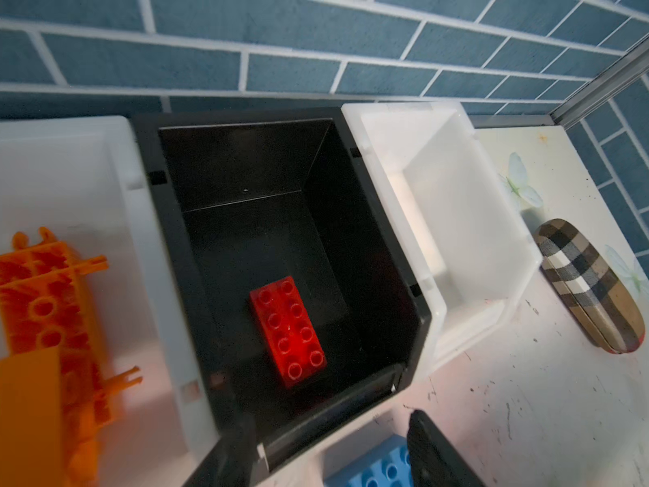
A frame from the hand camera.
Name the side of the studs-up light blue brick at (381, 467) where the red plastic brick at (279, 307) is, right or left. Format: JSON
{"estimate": "left"}

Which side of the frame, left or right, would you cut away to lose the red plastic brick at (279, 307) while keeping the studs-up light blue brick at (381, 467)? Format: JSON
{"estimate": "left"}

